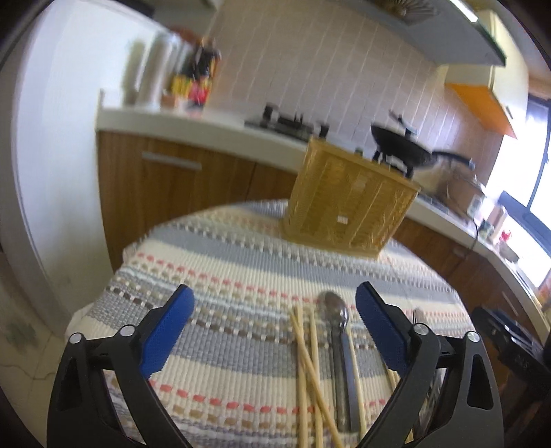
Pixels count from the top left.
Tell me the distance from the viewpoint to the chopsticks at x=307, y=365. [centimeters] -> 15.6 cm
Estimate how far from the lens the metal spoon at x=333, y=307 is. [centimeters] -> 22.4 cm
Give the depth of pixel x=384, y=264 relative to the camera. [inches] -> 13.5 in
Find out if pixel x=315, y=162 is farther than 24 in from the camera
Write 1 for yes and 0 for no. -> 0
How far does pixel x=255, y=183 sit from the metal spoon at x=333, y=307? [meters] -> 0.293 m
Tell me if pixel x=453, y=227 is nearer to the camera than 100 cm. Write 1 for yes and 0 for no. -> 1
